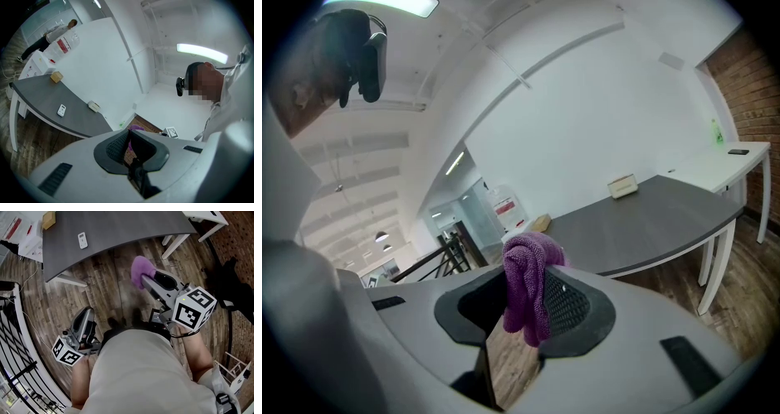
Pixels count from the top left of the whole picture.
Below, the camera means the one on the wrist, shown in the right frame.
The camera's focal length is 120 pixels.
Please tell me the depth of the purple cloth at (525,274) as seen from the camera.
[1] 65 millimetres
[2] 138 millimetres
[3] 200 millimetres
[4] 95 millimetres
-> [4]
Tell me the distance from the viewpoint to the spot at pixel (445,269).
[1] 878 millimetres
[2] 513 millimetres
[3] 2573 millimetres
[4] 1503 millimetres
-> [3]
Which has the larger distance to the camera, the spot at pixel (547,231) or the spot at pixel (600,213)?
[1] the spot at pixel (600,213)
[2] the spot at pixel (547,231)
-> [2]
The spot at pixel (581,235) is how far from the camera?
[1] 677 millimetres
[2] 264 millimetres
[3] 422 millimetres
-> [1]
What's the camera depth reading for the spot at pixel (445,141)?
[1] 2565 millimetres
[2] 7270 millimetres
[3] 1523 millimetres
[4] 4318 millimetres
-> [3]
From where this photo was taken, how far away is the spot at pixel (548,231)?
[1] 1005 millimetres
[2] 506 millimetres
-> [1]
